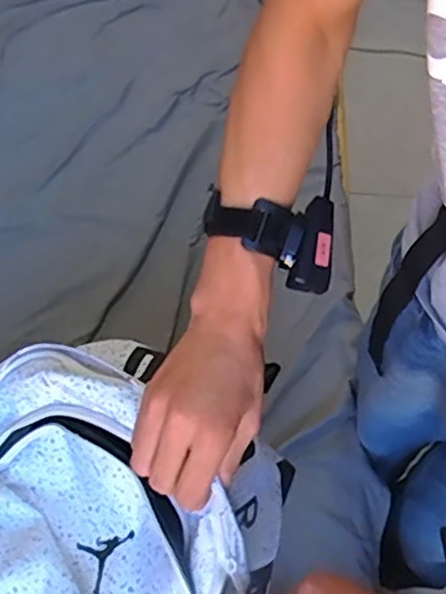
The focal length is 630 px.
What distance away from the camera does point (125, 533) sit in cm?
50.6

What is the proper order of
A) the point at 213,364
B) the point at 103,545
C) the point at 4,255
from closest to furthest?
the point at 213,364 < the point at 103,545 < the point at 4,255

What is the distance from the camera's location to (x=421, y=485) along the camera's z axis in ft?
2.459

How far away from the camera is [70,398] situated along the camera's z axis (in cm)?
49.8

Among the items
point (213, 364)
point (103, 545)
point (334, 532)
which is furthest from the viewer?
point (334, 532)

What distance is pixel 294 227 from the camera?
0.456 m

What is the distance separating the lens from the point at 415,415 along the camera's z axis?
0.664 metres

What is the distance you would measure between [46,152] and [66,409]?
65.5cm

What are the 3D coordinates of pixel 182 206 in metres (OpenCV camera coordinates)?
(-0.061, -0.143, 0.996)

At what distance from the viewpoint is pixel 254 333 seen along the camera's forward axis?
43.2 centimetres

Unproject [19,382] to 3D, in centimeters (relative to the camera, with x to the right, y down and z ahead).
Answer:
(-15.7, 6.6, 52.3)

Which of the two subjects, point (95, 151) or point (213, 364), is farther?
point (95, 151)

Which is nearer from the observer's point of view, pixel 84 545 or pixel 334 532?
pixel 84 545

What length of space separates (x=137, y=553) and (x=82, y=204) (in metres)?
0.643

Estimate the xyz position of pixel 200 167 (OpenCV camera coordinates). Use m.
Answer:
(-0.035, -0.212, 1.030)

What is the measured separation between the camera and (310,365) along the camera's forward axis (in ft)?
2.873

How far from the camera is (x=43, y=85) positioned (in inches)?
44.36

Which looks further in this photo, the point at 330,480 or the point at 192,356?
the point at 330,480

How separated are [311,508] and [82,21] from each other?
37.49 inches

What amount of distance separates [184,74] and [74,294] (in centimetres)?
45.5

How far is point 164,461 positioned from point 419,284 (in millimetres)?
230

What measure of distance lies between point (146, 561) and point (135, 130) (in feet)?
2.516

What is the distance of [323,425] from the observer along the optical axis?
829mm
